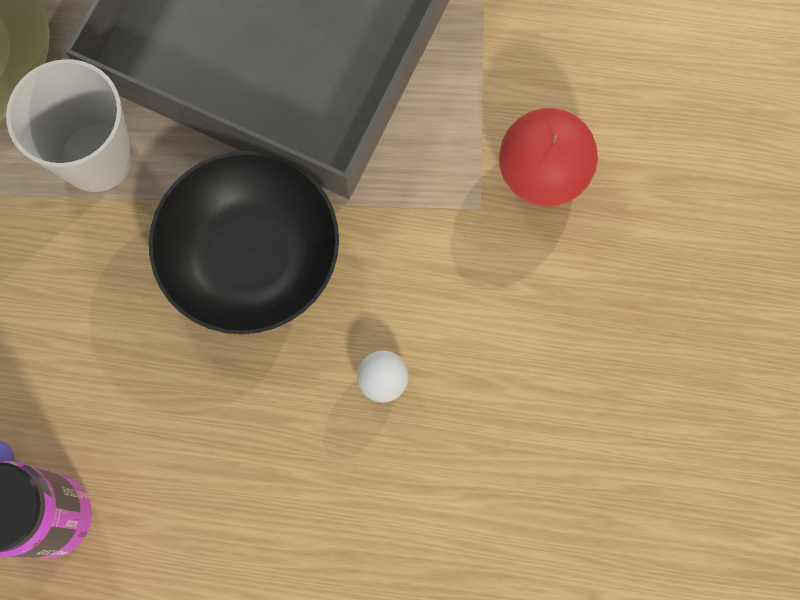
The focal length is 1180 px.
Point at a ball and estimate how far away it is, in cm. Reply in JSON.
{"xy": [382, 376], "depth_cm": 88.7}
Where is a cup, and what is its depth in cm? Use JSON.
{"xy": [71, 124], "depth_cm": 95.7}
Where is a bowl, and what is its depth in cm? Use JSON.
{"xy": [243, 242], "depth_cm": 94.7}
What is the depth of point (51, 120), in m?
0.933
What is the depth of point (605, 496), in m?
0.906
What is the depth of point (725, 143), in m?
0.971
